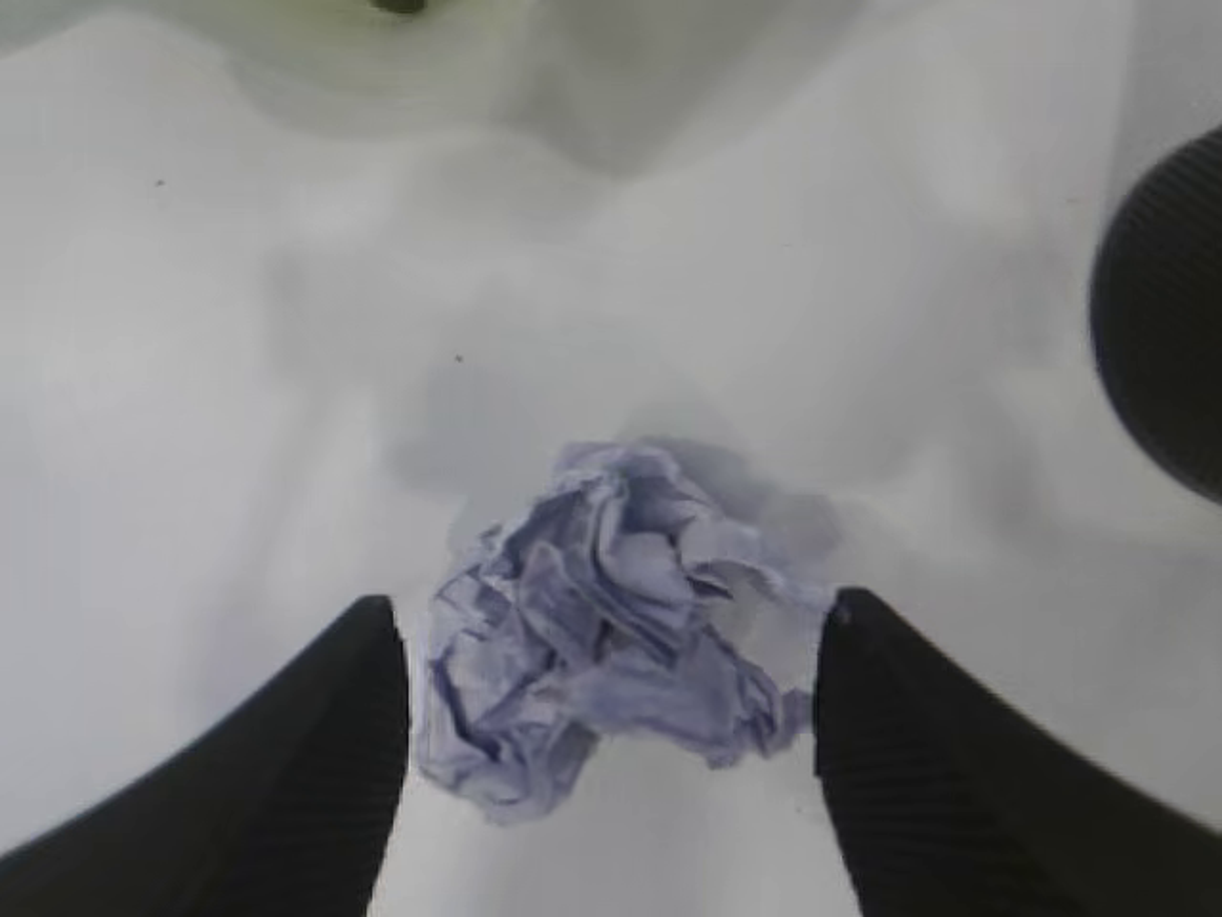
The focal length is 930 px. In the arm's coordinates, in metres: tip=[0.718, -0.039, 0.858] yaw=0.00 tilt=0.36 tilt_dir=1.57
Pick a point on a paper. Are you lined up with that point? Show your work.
Paper: pixel (611, 652)
Going straight down, the gripper lands at: (602, 575)
Error right in the image ≈ 0.001 m
Error up in the image ≈ -0.010 m
Image right, in the arm's axes = (cos(yaw), sin(yaw)) = (cos(0.00), sin(0.00)) = (1.000, 0.000)
Image up, in the arm's axes = (-sin(yaw), cos(yaw)) = (0.000, 1.000)
Move = error right × image right + error up × image up = 0.001 × (1.000, 0.000) + (-0.010) × (0.000, 1.000) = (0.001, -0.010) m
Goal = tip + move = (0.718, -0.039) + (0.001, -0.010) = (0.719, -0.049) m
Length of the move = √(0.001² + (-0.010)²) = 0.010 m
Lined up (within 0.02 m)? 0.010 < 0.02, so yes
